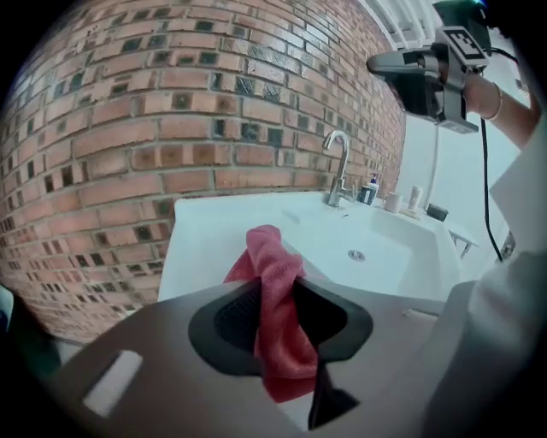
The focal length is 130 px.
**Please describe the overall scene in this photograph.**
A gripper with dark fingers holds a pinkish-red cloth in front of a white sink with a silver faucet. Several toiletry-like containers stand along the edge of the sink, and a brick wall rises behind it. At the upper right, a person's arm is visible beside another dark device bearing a square black-and-white marker.

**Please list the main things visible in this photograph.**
Cloth, gripper, sink, faucet, bottles, brick wall, second handheld device

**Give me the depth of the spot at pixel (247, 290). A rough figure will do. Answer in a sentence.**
From where the picture was taken, the spot at pixel (247, 290) is about 8 centimetres away.

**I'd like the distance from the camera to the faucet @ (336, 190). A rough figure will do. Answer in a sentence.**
The z-distance from the camera to the faucet @ (336, 190) is 45 centimetres.

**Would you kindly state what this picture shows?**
The picture shows a gripper holding a pinkish-red cloth near a white sink set against a brick wall, with a second device visible at the upper right.

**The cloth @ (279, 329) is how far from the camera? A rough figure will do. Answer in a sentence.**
From the look of it, the cloth @ (279, 329) is 8 centimetres from the camera.

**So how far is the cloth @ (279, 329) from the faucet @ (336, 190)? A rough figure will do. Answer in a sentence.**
Going straight from the cloth @ (279, 329) to the faucet @ (336, 190) covers 47 centimetres.

